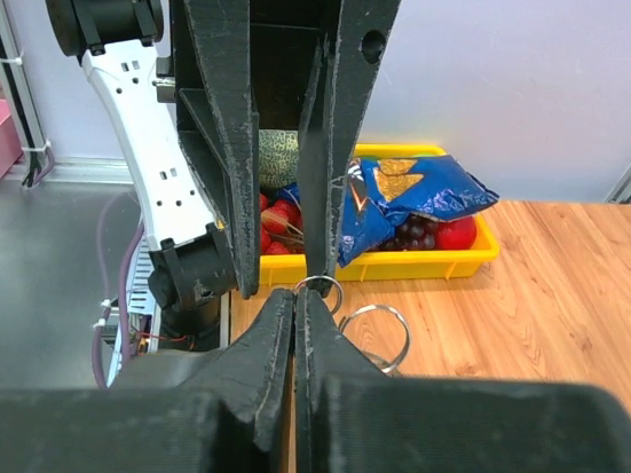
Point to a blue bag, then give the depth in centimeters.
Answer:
(409,189), 65.7 centimeters

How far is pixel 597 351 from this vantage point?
25.58 inches

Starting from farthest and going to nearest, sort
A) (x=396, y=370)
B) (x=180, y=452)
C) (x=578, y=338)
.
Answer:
(x=578, y=338) → (x=396, y=370) → (x=180, y=452)

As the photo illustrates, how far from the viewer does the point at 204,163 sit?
183mm

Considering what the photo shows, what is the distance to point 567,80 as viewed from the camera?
765 millimetres

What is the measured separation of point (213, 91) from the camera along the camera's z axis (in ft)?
0.46

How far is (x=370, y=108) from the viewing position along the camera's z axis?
0.77 meters

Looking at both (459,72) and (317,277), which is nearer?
(317,277)

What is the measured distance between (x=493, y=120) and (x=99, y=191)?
2.053 ft

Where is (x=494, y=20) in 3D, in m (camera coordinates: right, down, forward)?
(0.244, -0.297, 0.686)

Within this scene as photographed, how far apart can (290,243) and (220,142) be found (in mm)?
484

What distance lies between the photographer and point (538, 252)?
76.9 centimetres

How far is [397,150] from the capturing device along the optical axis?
0.80 meters

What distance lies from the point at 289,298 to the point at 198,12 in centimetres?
8.2

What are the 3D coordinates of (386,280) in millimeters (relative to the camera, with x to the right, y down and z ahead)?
(97, 60, 682)

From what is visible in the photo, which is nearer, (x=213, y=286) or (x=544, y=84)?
(x=213, y=286)

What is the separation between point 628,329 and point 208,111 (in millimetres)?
712

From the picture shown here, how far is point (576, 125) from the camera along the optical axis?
0.82 m
